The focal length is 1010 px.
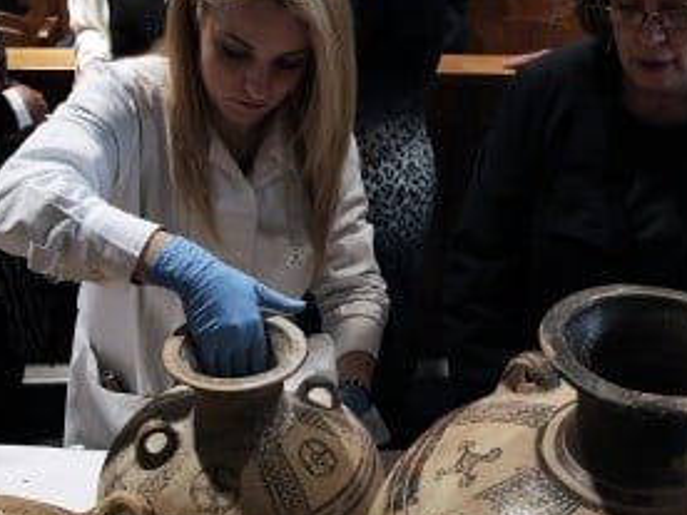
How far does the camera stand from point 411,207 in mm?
2252

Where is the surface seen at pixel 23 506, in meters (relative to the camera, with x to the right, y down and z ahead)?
(-0.32, 0.25, 1.01)

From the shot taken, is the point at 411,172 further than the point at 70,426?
Yes

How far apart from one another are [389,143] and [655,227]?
2.39 feet

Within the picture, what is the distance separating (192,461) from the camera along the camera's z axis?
123 centimetres

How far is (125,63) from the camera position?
1702mm

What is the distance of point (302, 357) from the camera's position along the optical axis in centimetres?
128

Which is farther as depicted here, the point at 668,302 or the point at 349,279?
the point at 349,279

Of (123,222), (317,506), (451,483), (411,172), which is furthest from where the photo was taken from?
(411,172)

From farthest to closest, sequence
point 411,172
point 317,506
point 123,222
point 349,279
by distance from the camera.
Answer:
1. point 411,172
2. point 349,279
3. point 123,222
4. point 317,506

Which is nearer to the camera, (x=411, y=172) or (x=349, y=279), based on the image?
(x=349, y=279)

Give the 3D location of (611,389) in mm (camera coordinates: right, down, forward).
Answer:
(240, 118, 885)

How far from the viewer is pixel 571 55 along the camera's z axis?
1695 mm

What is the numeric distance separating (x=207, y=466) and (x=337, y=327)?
23.5 inches

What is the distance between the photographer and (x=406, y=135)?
2222 mm

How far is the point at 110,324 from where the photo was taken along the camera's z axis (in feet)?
5.72

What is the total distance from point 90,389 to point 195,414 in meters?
0.52

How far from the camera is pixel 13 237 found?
155cm

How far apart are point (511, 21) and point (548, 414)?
2.97m

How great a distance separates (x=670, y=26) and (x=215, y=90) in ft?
2.30

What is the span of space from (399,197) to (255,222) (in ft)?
1.89

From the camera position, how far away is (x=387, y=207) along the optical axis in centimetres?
221

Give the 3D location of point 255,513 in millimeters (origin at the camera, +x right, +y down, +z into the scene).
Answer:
(-106, 308, 1197)
